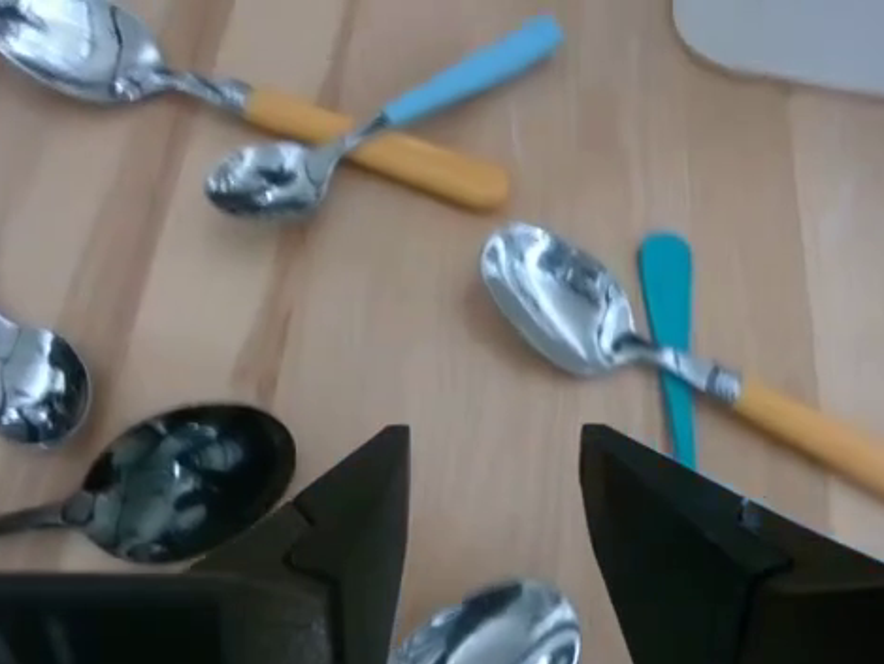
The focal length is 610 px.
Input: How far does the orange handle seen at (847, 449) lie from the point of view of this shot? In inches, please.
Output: 7.9 inches
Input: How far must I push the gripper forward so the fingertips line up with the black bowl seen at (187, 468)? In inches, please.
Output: 1.7 inches
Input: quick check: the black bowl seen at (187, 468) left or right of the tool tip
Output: left
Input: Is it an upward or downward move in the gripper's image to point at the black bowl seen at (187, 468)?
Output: down
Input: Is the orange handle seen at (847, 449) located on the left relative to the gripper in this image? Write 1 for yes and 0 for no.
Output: 0
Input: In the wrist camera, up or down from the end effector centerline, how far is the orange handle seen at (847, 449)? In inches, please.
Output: down 1.9 inches
